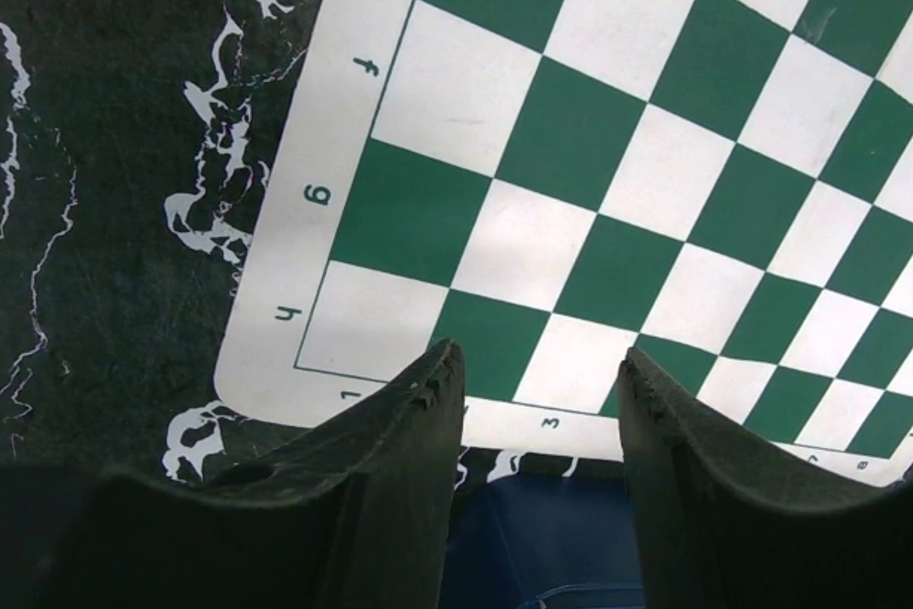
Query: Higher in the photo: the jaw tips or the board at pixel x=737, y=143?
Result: the board at pixel x=737, y=143
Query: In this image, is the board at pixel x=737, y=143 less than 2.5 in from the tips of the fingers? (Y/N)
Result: N
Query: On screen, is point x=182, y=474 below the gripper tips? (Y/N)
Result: Y
